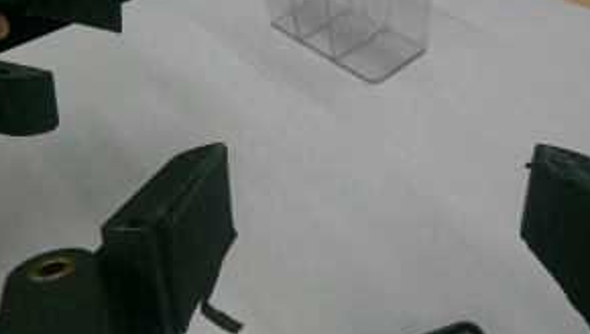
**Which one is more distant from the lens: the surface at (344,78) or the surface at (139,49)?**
the surface at (139,49)

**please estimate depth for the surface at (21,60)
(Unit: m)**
0.386 m

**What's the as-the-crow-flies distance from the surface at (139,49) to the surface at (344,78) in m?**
0.174 m

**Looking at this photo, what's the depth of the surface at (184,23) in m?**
0.387 m

